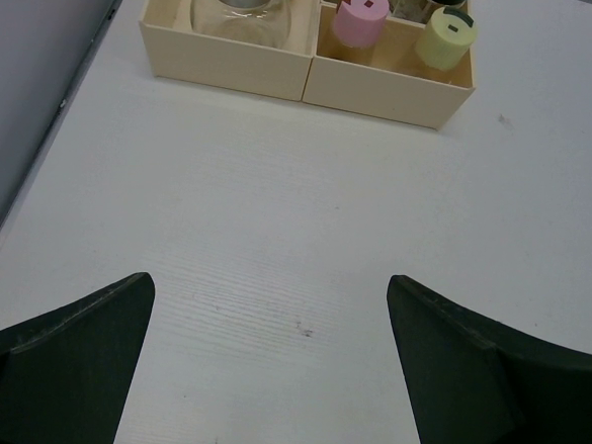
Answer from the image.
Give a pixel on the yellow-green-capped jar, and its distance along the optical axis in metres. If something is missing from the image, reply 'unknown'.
446,37, 0.37 m

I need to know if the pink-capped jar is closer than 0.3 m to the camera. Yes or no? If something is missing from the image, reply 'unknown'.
No.

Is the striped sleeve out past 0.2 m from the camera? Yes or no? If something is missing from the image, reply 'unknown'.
unknown

